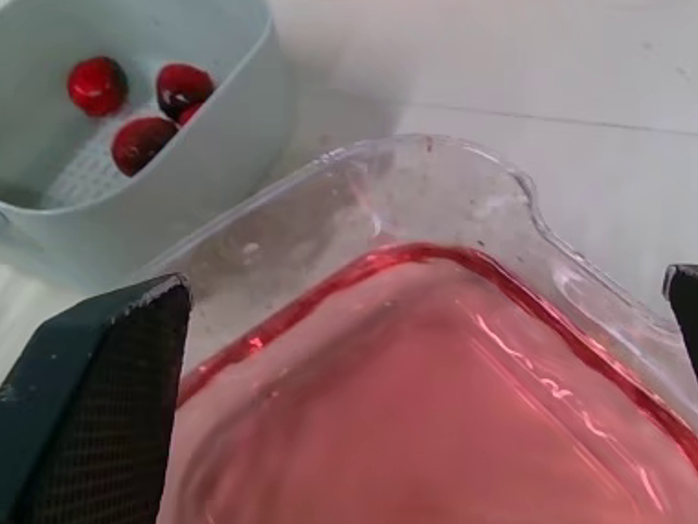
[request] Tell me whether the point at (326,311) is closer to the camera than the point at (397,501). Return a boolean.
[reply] false
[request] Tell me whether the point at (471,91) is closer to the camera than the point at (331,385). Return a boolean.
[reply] false
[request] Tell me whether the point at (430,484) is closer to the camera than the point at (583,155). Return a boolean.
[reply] true
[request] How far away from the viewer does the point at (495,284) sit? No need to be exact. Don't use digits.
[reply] twenty-five centimetres
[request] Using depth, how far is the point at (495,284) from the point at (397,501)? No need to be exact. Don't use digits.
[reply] eight centimetres
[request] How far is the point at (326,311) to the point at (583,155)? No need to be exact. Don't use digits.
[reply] thirteen centimetres
